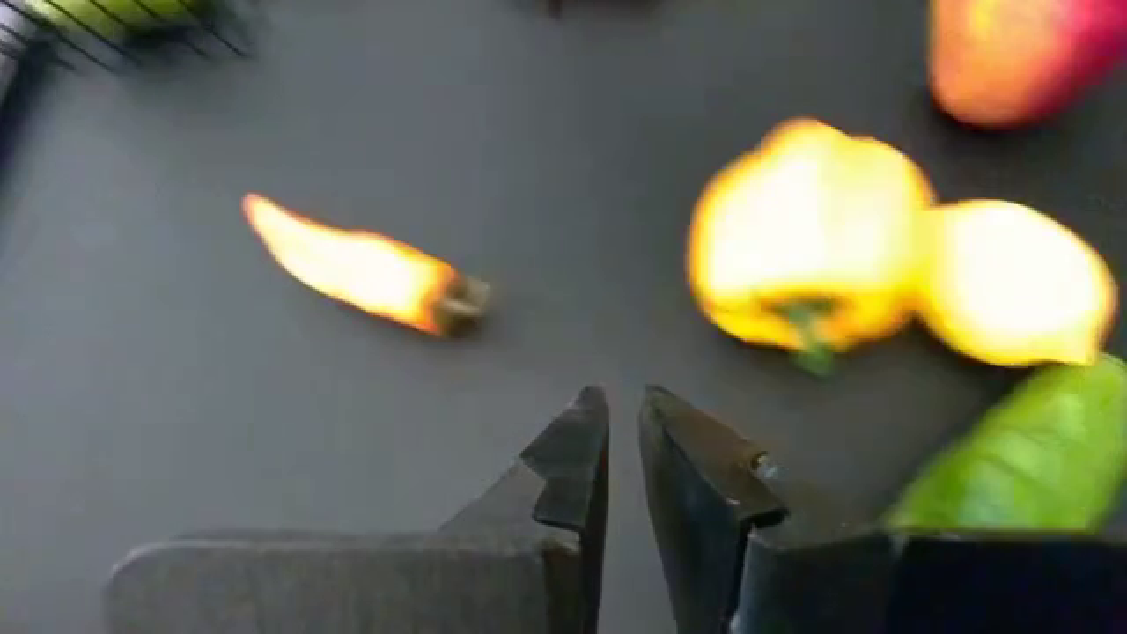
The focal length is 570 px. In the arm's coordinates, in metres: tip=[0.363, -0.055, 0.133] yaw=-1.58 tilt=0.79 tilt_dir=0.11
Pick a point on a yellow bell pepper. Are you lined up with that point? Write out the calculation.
Yellow bell pepper: at (803, 258)
Going straight down, the gripper lands at: (633, 508)
Error right in the image ≈ 0.058 m
Error up in the image ≈ 0.067 m
Image right, in the arm's axes = (cos(yaw), sin(yaw)) = (cos(-1.58), sin(-1.58)) = (-0.009, -1.000)
Image up, in the arm's axes = (-sin(yaw), cos(yaw)) = (1.000, -0.009)
Move = error right × image right + error up × image up = 0.058 × (-0.009, -1.000) + 0.067 × (1.000, -0.009) = (0.066, -0.059) m
Goal = tip + move = (0.363, -0.055) + (0.066, -0.059) = (0.429, -0.114) m
Length of the move = √(0.066² + (-0.059)²) = 0.089 m
Lined up (within 0.02 m)? 0.089 ≥ 0.02, so no
